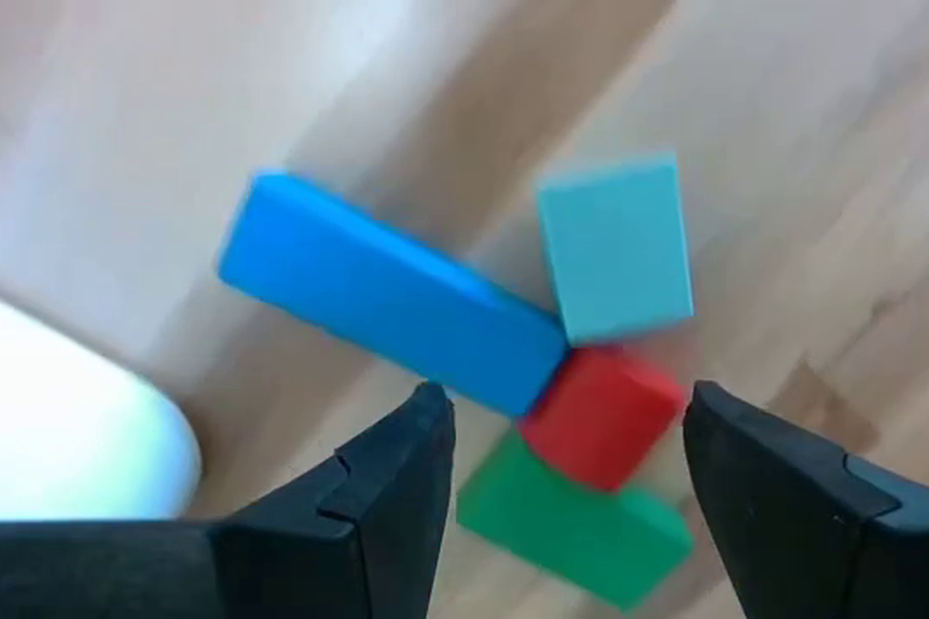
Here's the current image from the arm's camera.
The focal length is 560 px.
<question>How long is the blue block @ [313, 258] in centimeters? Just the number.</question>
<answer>7.4</answer>
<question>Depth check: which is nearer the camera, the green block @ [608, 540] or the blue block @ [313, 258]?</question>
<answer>blue block</answer>
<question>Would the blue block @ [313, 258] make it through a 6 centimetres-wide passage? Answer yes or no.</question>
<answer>Yes</answer>
